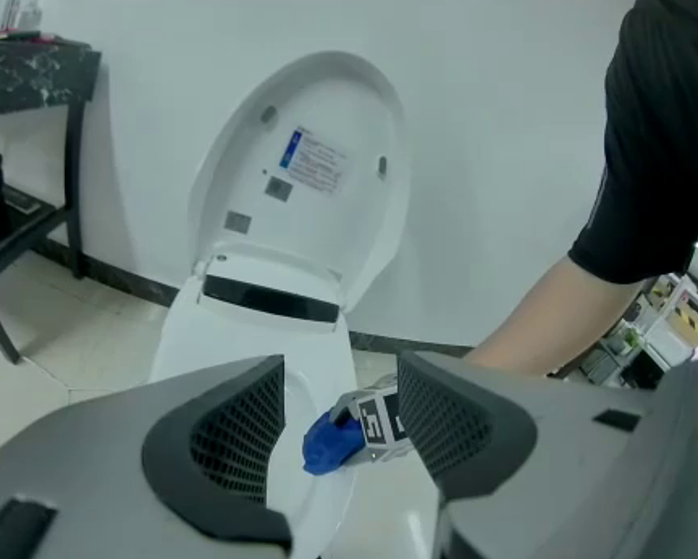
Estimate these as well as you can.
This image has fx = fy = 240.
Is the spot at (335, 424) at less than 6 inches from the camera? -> No.
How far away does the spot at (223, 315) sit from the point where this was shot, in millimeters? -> Around 466 millimeters.
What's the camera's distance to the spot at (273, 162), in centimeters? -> Around 44.3 centimeters.
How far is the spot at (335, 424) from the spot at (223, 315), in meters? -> Around 0.292 meters.
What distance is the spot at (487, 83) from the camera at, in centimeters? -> Around 44.6 centimeters.
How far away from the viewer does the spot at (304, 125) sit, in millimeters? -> Around 419 millimeters.
